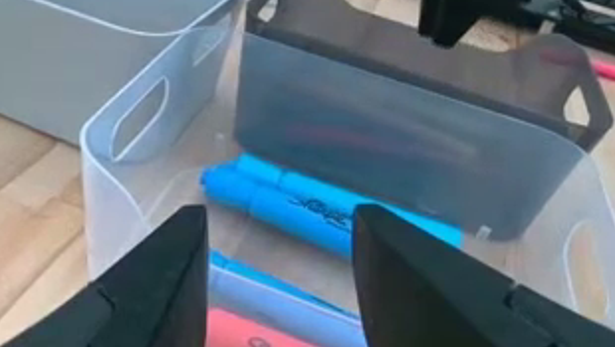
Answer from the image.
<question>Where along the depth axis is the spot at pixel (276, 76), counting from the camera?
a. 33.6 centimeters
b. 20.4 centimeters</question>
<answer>a.</answer>
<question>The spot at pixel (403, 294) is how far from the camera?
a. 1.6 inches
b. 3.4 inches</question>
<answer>b.</answer>
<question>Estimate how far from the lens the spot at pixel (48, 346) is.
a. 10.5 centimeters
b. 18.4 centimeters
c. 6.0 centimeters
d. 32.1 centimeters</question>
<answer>c.</answer>
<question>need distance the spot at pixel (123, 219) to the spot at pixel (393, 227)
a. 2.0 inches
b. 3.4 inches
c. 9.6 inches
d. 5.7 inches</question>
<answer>d.</answer>
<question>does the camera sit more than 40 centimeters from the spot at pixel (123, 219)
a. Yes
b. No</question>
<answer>b.</answer>
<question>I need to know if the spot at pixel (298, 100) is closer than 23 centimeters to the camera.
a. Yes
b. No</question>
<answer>b.</answer>
